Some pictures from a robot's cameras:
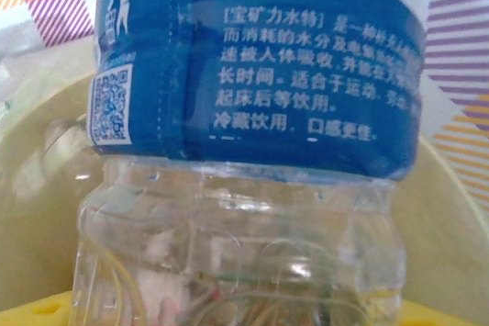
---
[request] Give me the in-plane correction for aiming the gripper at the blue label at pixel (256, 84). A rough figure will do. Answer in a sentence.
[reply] Move 8mm right and 59mm up to align with the blue label at pixel (256, 84).
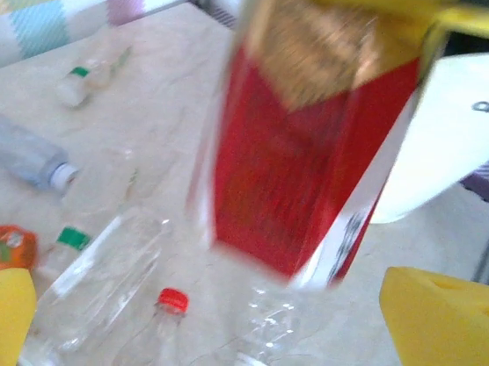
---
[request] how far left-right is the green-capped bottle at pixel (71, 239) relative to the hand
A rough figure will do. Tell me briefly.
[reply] Looks like 135mm left.
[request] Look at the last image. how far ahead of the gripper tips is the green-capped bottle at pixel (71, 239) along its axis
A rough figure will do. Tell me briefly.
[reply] Something like 208mm.
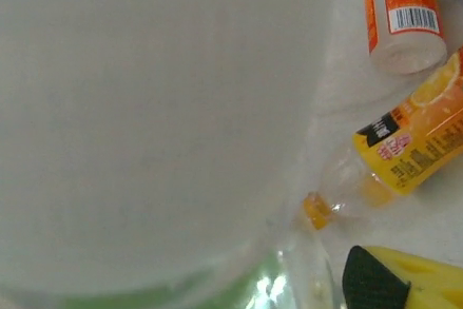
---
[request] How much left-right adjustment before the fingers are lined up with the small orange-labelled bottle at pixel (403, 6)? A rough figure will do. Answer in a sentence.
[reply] It's 187mm right.
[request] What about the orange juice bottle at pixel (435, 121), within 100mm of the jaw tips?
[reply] nope
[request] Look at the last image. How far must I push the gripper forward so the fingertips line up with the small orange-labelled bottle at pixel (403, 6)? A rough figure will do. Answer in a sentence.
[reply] That'd be 281mm.
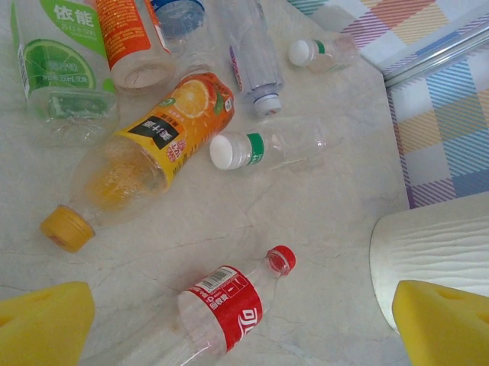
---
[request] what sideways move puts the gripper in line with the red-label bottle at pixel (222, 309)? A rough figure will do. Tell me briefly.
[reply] 14mm left or so.
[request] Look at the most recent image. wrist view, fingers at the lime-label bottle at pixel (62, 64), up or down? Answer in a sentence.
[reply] Go up.
